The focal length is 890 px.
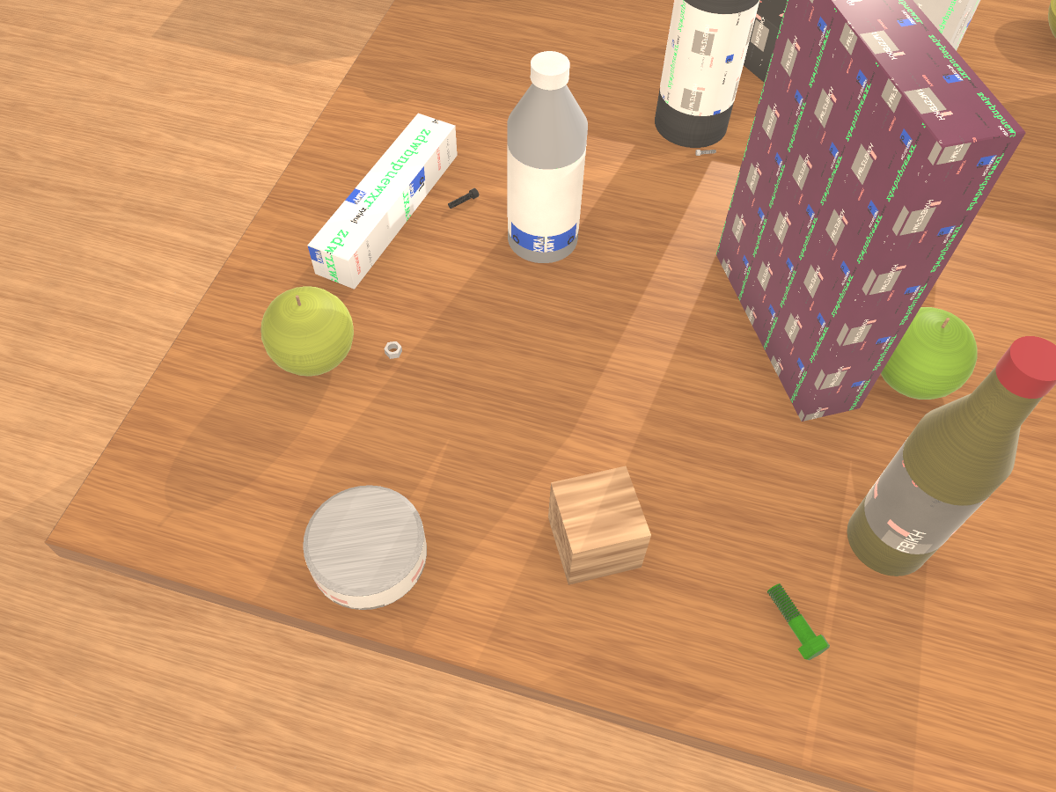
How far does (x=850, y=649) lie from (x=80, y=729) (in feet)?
3.83

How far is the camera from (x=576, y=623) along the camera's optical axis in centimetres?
63.0

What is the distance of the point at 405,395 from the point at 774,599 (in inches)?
12.97

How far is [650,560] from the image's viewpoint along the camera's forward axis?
65.8cm

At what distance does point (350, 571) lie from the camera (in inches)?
24.09

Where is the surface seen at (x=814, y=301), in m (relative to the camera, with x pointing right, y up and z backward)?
(0.214, 0.071, -0.664)

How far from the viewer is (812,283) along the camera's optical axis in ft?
2.17

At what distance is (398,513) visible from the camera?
0.64 metres

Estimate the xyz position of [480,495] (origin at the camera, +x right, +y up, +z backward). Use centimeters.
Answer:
(-3.7, -7.6, -68.5)

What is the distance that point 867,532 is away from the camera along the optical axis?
63.8cm

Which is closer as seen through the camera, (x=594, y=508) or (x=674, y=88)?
(x=594, y=508)

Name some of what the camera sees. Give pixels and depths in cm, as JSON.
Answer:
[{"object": "nut", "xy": [392, 346], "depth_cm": 75.9}]

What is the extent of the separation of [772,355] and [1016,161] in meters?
0.39

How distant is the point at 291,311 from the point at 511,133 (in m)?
0.23

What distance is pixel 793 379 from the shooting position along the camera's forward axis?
2.379 feet

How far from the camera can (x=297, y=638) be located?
139.3cm

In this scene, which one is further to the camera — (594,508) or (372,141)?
(372,141)
